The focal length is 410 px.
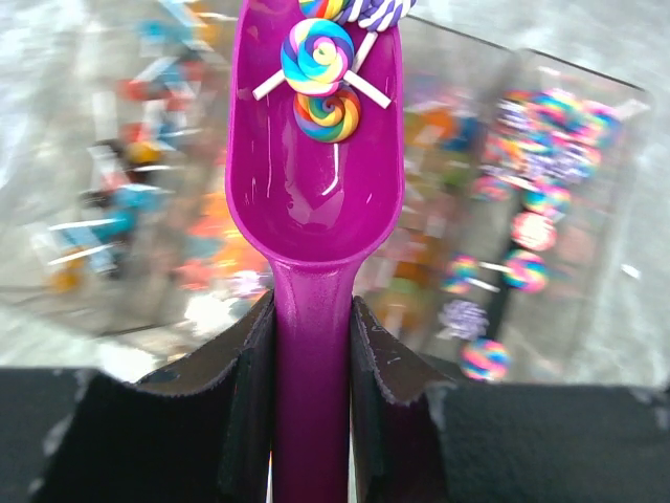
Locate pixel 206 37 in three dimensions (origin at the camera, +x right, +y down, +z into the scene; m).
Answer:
(-0.090, -0.154, 0.288)

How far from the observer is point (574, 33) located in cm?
29.4

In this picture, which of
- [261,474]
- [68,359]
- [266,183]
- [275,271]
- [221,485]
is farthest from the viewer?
[68,359]

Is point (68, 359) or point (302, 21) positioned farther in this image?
point (68, 359)

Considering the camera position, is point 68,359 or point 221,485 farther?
point 68,359

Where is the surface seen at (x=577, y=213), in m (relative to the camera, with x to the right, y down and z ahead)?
(0.169, -0.028, 0.283)

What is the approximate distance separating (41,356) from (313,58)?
0.27 metres

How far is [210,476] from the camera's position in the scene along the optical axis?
0.07m

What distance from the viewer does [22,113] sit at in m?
0.28

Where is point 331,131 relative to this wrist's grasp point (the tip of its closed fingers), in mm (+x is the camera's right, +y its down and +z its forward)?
(5, -63, 4)

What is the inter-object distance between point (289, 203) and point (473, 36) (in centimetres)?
23.2

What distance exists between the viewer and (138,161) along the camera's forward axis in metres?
0.28

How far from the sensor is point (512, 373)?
10.74 inches

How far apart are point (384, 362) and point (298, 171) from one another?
9.0cm

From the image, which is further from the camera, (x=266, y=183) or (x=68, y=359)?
(x=68, y=359)

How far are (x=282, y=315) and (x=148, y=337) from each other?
192 mm

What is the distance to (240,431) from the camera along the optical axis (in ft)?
0.24

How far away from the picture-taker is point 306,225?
145 millimetres

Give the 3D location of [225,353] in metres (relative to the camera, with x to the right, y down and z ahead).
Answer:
(-0.024, 0.022, 0.090)

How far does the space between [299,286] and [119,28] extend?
11.15 inches

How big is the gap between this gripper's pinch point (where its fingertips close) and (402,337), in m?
0.13

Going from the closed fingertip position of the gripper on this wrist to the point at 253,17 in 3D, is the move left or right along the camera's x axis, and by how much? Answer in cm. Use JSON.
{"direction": "left", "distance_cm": 2.1}

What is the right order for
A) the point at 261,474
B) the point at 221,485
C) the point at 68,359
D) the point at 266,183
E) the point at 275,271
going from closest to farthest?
the point at 221,485 < the point at 261,474 < the point at 275,271 < the point at 266,183 < the point at 68,359

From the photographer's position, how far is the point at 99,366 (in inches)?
10.68

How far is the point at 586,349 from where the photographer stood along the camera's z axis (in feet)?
0.90

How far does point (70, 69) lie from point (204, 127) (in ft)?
0.35

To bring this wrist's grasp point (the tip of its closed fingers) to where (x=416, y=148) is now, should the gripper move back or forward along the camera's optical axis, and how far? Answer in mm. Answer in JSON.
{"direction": "forward", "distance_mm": 121}
